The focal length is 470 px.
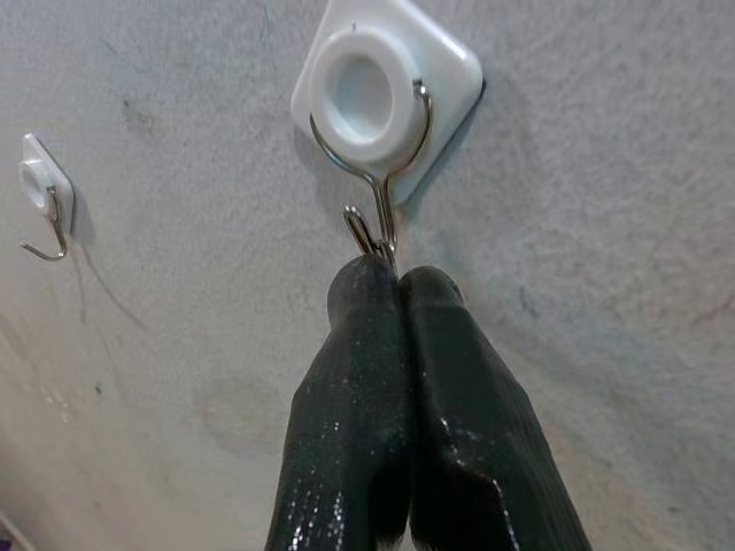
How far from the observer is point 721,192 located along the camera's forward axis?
0.075 metres

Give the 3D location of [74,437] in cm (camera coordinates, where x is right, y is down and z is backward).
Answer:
(-23.2, 13.5, -36.8)

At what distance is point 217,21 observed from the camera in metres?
0.126

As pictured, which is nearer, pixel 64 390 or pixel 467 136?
pixel 467 136

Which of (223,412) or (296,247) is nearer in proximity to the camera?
(296,247)

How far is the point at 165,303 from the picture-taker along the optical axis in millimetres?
198

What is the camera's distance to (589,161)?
0.085 metres

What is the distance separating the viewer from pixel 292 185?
13.0 centimetres

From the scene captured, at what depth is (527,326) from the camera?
0.103m

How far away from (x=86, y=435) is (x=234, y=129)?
1.031 feet

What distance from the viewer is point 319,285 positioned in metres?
0.139

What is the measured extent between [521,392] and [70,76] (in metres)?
0.194

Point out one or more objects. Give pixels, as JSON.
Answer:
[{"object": "key ring", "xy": [361, 229]}]

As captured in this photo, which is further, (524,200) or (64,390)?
(64,390)

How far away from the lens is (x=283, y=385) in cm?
17.1

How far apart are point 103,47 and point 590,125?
0.521 ft

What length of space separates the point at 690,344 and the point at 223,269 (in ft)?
0.453

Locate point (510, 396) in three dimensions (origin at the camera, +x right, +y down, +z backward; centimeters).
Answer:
(2.2, 2.0, -7.1)
